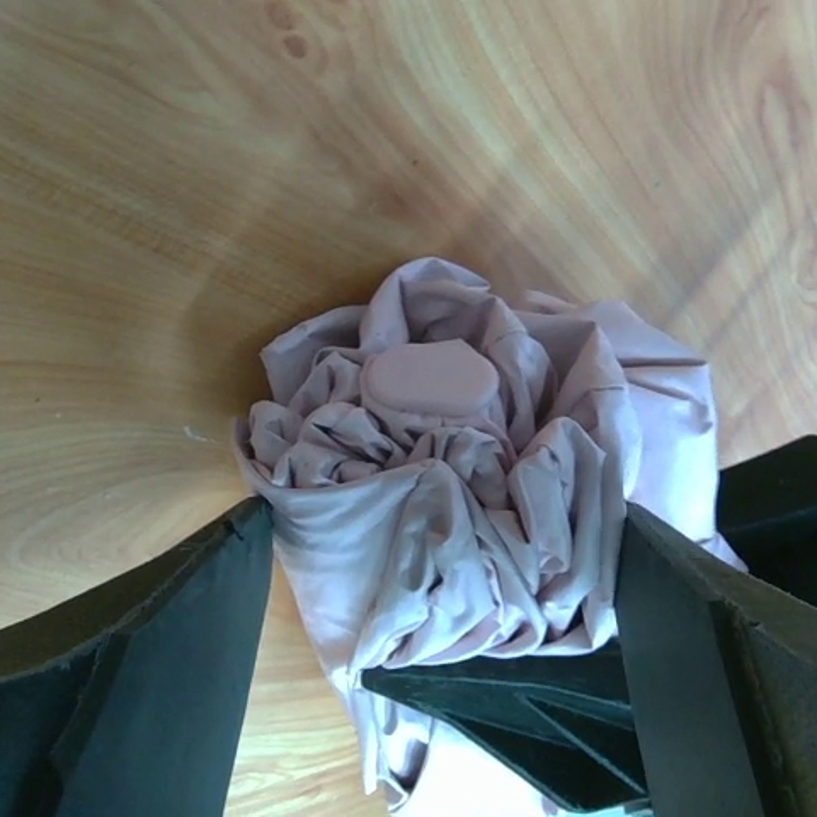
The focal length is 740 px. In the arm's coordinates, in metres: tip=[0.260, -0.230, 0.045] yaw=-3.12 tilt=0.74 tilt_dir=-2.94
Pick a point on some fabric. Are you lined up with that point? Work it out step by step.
Fabric: at (450, 514)
Going straight down, the gripper lands at: (438, 501)
Gap right in the image ≈ -0.009 m
Gap up in the image ≈ 0.015 m
Image right, in the arm's axes = (cos(yaw), sin(yaw)) = (cos(-3.12), sin(-3.12)) = (-1.000, -0.022)
Image up, in the arm's axes = (-sin(yaw), cos(yaw)) = (0.022, -1.000)
Move = gap right × image right + gap up × image up = -0.009 × (-1.000, -0.022) + 0.015 × (0.022, -1.000) = (0.009, -0.015) m
Target = tip + move = (0.260, -0.230) + (0.009, -0.015) = (0.269, -0.245) m
Distance to move = √(0.009² + (-0.015)²) = 0.017 m
Lined up (within 0.02 m)? 0.017 < 0.02, so yes
